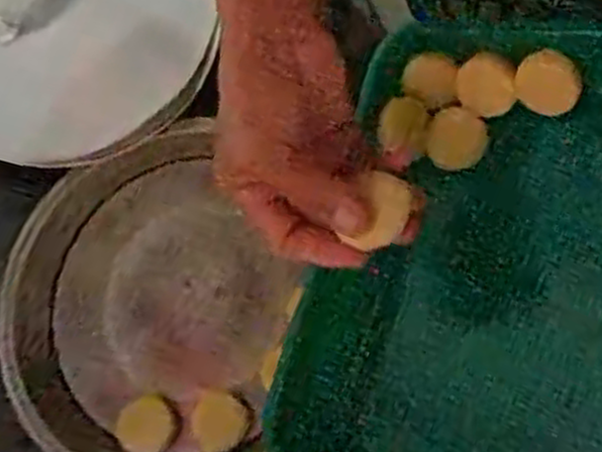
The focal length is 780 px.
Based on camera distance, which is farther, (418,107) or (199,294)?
(199,294)

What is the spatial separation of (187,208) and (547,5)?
1.182ft

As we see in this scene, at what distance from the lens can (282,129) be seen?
0.41 meters

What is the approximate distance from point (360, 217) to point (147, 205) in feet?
1.04

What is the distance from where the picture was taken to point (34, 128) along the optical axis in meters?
0.62

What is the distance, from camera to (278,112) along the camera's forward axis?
40.8 cm

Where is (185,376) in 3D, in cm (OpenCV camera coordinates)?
(-8.3, 10.9, 63.2)

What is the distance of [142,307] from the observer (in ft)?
2.12

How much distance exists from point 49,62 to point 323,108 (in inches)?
11.80

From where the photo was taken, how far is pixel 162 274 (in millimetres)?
652

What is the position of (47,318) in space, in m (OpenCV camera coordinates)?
(-0.184, 0.064, 0.634)

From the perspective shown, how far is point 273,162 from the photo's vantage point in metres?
0.41

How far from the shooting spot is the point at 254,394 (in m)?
0.62

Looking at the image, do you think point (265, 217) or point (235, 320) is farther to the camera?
point (235, 320)

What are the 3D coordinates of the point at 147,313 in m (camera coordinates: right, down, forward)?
(-0.115, 0.064, 0.646)

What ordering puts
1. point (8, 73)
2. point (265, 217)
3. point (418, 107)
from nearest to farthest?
1. point (265, 217)
2. point (418, 107)
3. point (8, 73)

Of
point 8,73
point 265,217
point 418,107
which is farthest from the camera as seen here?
point 8,73

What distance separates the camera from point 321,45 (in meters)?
0.41

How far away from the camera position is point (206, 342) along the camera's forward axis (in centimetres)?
63.9

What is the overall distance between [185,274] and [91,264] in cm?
7.1

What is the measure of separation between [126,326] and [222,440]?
4.47 inches

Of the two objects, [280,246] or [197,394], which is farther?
[197,394]

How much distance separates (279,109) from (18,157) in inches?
11.34
